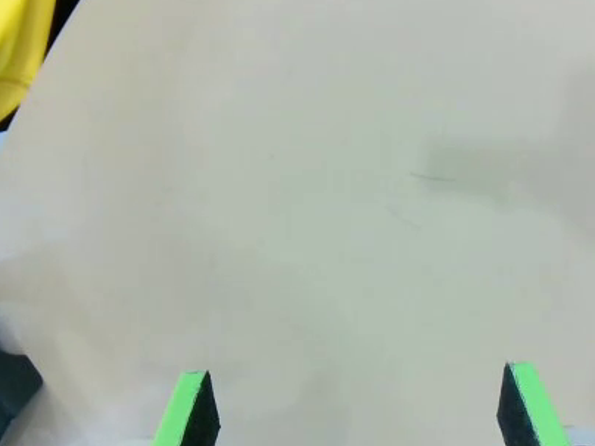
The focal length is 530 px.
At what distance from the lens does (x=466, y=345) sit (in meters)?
0.33

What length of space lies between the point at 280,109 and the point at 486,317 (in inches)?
7.40

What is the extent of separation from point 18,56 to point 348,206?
0.49 m

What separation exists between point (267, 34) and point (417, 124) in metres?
0.12

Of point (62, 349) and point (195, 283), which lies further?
point (62, 349)

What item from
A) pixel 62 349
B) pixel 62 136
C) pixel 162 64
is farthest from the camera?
pixel 62 349

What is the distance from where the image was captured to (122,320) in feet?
1.49

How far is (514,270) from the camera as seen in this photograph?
0.30 m

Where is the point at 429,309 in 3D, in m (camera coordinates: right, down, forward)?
(0.083, 0.056, 0.331)

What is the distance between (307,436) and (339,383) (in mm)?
62

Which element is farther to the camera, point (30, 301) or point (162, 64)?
point (30, 301)

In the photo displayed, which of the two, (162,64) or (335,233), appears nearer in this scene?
(335,233)

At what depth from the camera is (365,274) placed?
1.131 feet

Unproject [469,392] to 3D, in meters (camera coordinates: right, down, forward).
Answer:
(0.112, 0.113, 0.330)

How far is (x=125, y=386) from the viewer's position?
476 millimetres

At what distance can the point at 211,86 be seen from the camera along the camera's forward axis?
0.36 m

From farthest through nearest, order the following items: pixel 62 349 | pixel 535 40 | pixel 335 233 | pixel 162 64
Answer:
1. pixel 62 349
2. pixel 162 64
3. pixel 335 233
4. pixel 535 40

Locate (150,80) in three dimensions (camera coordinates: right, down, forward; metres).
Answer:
(-0.112, -0.107, 0.386)

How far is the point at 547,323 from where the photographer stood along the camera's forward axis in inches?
11.75

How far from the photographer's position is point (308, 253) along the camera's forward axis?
1.180 ft

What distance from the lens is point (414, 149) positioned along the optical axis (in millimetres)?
313

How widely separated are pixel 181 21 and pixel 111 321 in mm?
267

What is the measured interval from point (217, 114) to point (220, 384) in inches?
8.46
